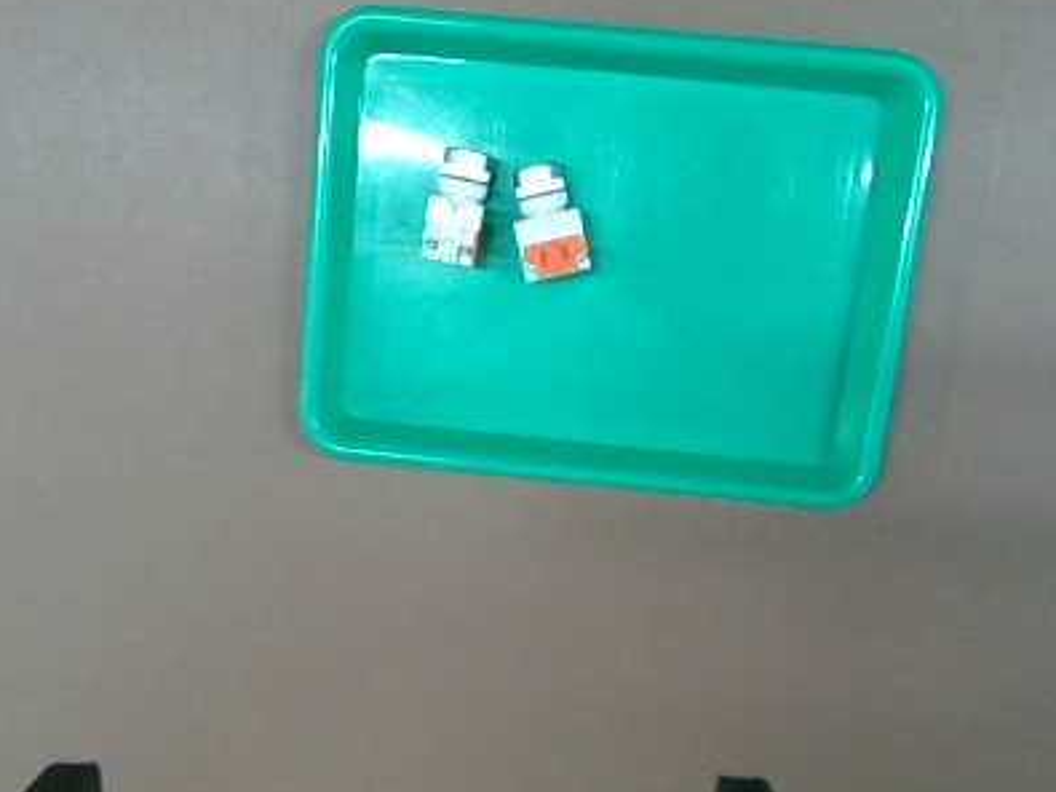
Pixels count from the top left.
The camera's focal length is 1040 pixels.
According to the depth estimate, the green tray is 58.6 cm from the camera.
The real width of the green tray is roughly 33.3 cm.
